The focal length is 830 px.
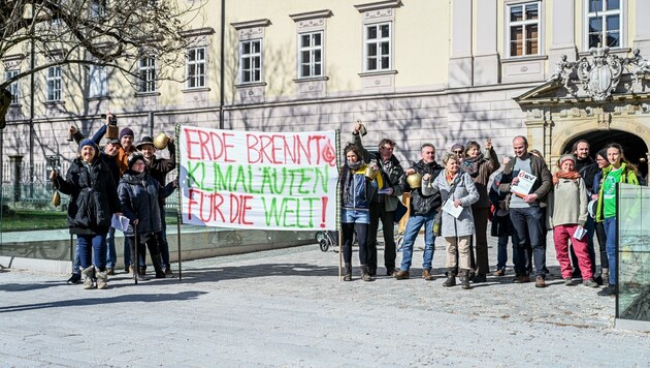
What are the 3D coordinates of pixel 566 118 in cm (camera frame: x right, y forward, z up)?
(750, 2584, 203)

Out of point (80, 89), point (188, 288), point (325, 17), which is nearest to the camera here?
point (188, 288)

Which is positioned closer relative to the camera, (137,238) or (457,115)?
(137,238)

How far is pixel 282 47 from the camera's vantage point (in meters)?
31.4

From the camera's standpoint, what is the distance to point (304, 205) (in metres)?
11.8

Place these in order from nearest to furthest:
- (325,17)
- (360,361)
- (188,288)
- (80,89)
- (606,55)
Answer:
(360,361)
(188,288)
(606,55)
(325,17)
(80,89)

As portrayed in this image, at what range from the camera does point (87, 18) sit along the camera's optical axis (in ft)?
70.8

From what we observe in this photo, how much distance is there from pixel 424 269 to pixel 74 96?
2906cm

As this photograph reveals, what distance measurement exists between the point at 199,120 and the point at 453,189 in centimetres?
2384

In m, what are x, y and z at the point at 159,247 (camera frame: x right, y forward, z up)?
(-2.36, 11.87, -0.90)

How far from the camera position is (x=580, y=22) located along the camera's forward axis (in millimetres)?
25531

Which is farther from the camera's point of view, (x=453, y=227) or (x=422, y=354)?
(x=453, y=227)

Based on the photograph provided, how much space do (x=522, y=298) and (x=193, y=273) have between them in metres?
5.00

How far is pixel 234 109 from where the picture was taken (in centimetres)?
3244

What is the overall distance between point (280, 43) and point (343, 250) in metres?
20.1

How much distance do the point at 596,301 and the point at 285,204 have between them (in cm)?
449

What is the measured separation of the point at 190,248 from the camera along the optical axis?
1470cm

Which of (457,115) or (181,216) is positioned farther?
(457,115)

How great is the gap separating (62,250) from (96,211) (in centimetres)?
280

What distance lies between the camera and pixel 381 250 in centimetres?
1669

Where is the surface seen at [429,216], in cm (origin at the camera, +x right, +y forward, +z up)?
(141, 1124, -44)

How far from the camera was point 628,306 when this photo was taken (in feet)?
25.1

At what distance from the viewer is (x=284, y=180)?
11.9 m
